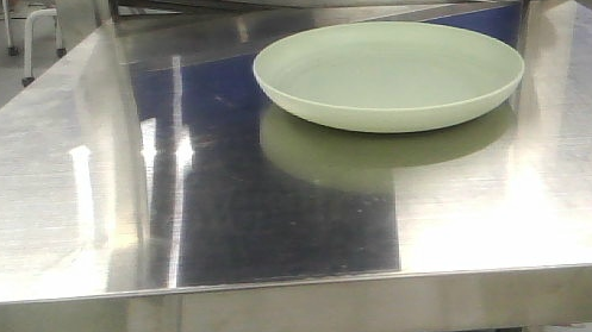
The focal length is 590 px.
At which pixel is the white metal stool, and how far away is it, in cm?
(42, 11), 256.9 cm
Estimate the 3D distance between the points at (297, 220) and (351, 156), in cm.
10.0
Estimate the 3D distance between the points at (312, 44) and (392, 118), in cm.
20.3
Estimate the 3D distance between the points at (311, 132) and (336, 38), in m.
0.171
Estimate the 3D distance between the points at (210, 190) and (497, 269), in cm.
17.7
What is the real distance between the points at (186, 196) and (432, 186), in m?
0.168
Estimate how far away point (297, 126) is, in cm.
45.3
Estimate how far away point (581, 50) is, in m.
0.917
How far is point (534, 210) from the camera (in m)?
0.337
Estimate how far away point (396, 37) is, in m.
0.591
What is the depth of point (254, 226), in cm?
32.6
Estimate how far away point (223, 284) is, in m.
0.281
